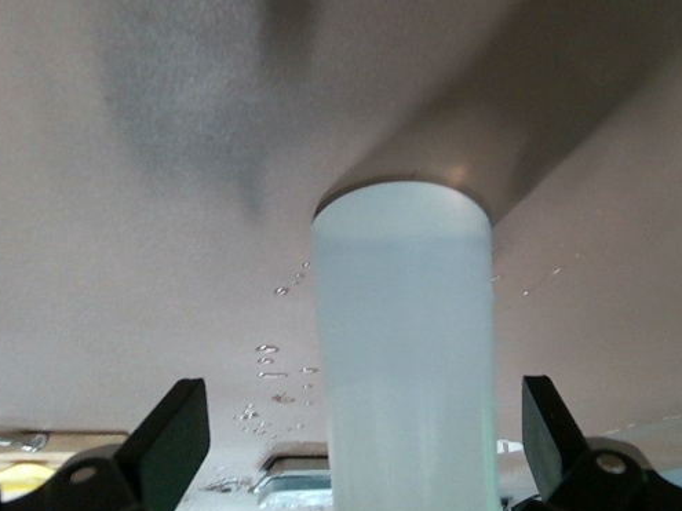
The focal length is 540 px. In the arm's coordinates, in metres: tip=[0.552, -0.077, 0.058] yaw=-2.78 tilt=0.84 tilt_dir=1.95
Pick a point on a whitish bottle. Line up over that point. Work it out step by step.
Whitish bottle: pixel (407, 339)
Where the gripper would land: (366, 383)
Gap right in the picture ≈ 0.012 m
Gap up in the picture ≈ 0.007 m
Picture right, in the arm's axes = (cos(yaw), sin(yaw)) = (cos(-2.78), sin(-2.78)) = (-0.935, -0.354)
Picture up, in the arm's axes = (-sin(yaw), cos(yaw)) = (0.354, -0.935)
Move = gap right × picture right + gap up × picture up = 0.012 × (-0.935, -0.354) + 0.007 × (0.354, -0.935) = (-0.009, -0.011) m
New position = tip + move = (0.552, -0.077) + (-0.009, -0.011) = (0.543, -0.088) m
Length of the move = √((-0.009)² + (-0.011)²) = 0.014 m
Lined up to begin with (within 0.02 m)? 0.014 < 0.02, so yes
